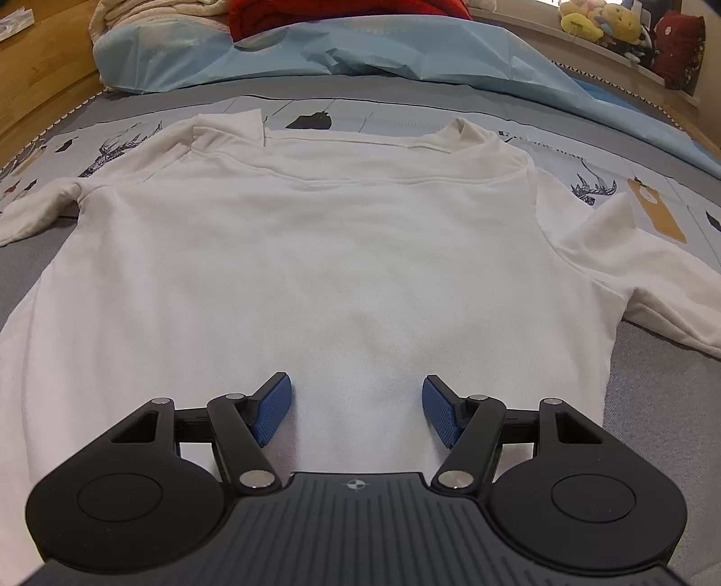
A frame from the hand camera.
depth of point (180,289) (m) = 0.20
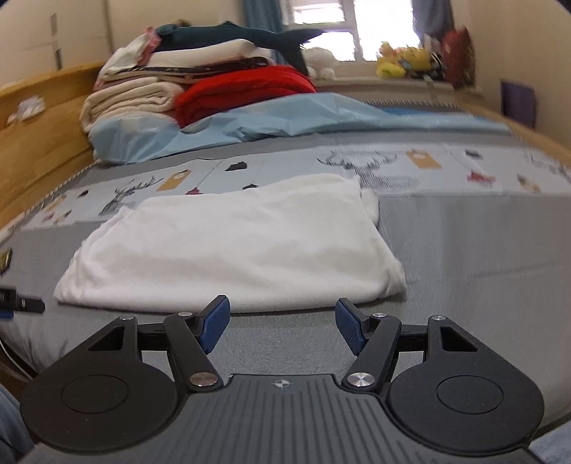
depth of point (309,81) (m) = 0.97
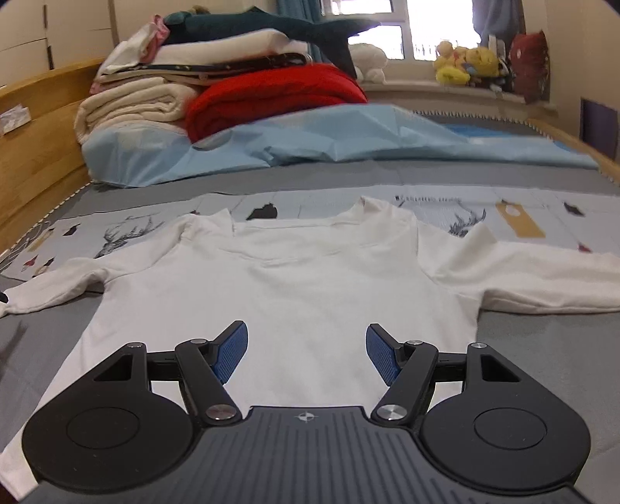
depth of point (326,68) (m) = 0.78
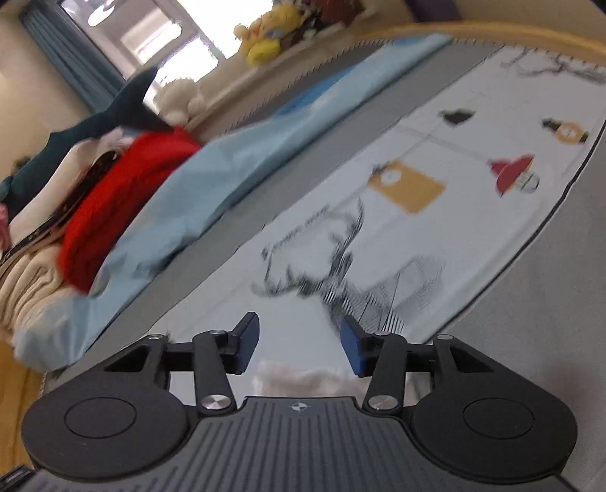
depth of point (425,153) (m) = 0.36
